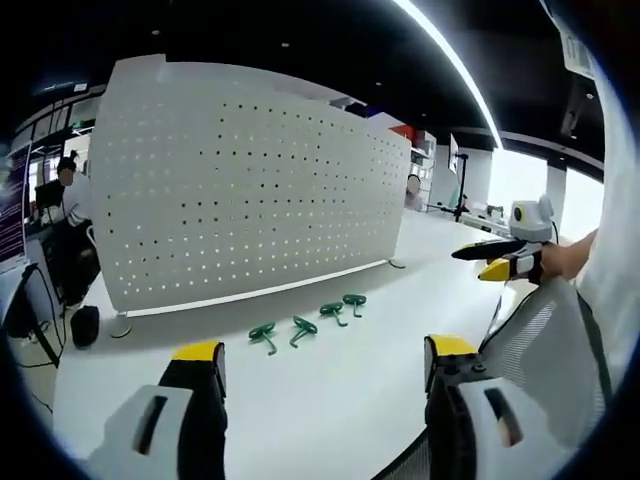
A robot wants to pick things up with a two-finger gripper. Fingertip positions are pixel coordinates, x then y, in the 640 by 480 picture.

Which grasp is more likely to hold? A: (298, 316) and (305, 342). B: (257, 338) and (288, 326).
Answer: A

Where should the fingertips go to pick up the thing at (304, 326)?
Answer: [[285, 320], [325, 336]]

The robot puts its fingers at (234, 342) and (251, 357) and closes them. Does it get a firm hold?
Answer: No

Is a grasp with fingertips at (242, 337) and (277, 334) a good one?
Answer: No

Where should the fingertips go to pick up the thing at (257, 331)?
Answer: [[256, 323], [273, 348]]

